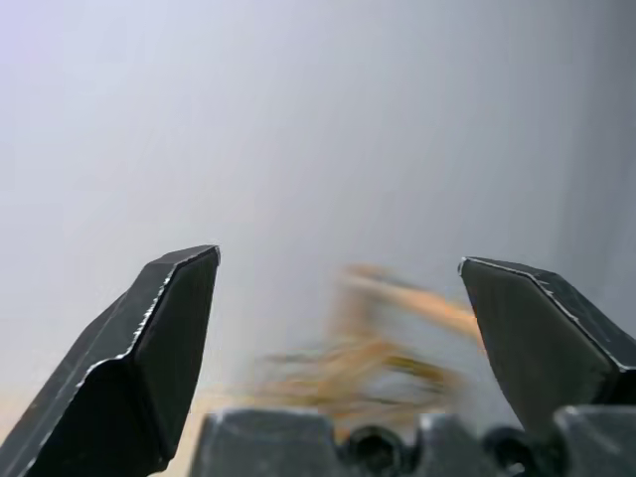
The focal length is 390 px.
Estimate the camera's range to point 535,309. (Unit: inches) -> 2.9in.
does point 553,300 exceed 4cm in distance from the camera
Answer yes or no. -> Yes.
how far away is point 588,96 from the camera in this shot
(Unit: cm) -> 80.8cm.
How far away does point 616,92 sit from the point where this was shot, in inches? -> 32.2in.
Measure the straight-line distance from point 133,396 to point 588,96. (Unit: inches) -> 39.8in.
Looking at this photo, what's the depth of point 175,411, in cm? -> 7.3cm.
